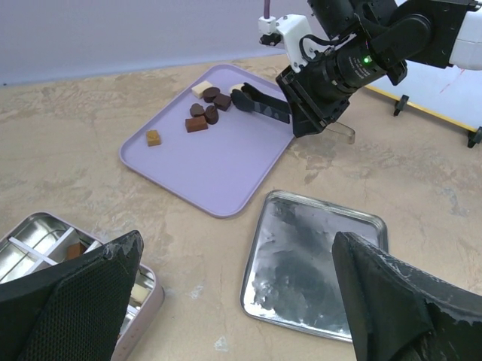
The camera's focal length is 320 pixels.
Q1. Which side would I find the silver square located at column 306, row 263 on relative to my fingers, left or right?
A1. right

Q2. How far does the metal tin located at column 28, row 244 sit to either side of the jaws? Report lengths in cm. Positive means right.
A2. -27.3

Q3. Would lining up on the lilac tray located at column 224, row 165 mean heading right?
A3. No.

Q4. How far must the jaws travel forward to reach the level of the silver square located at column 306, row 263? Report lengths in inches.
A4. 5.2

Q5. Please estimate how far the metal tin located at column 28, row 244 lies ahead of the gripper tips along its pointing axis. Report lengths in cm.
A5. 12.4

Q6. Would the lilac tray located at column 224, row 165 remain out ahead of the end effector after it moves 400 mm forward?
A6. No.

